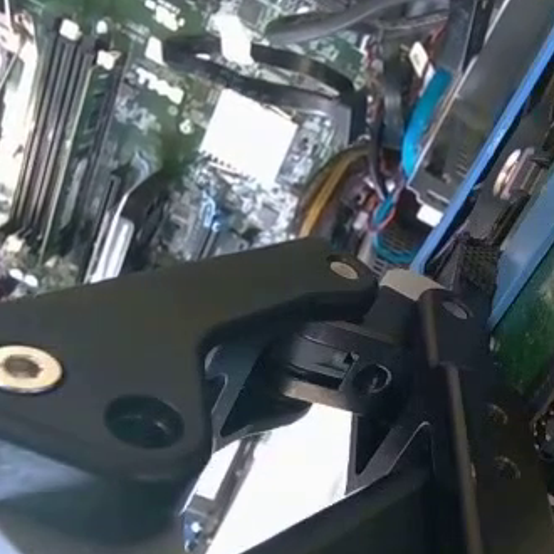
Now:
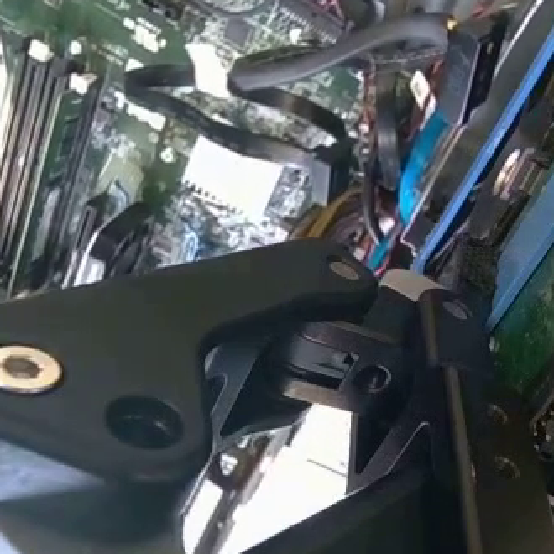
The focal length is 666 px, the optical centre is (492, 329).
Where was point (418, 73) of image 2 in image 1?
[417, 44]
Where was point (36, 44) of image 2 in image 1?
[67, 23]
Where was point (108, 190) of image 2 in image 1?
[131, 161]
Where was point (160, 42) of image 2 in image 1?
[179, 21]
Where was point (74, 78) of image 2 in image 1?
[102, 54]
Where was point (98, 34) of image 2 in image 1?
[122, 14]
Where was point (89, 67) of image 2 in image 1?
[114, 46]
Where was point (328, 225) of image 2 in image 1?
[338, 184]
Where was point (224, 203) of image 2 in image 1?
[238, 172]
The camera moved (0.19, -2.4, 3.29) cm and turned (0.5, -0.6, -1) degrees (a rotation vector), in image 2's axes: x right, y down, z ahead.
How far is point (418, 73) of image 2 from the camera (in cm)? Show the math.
Same point in image 1: (417, 44)
Lens distortion: small
Corrected for the turn = (417, 44) rotated by (-0.5, 0.6, 1) degrees = (429, 50)
Parallax in y = 50 - 73 = -23 px
Pixels from centre = 50 - 329 = -279 px
Depth = (focal length * move down - pixels from centre * move ahead) / parallax = (666 * (-2.4) - (-279) * 3.29) / (-23) = (-1598.4 - (-917.91)) / (-23) = -680.49 / (-23) = 29.6 cm
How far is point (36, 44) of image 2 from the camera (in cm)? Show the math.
Same point in image 1: (67, 23)
Lens distortion: too large to triangulate
Depth by eye ≈ 31.0 cm
